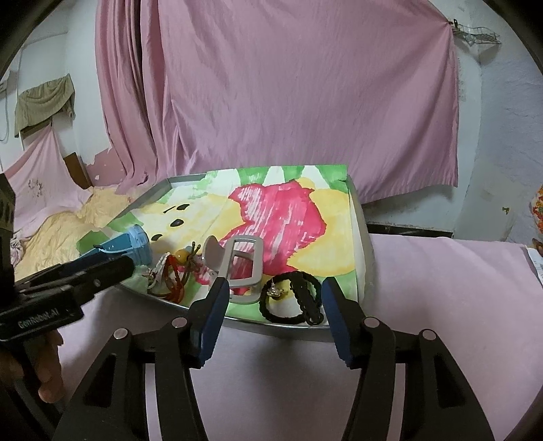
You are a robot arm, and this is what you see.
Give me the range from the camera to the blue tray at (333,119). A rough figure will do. not in frame
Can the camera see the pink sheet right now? yep
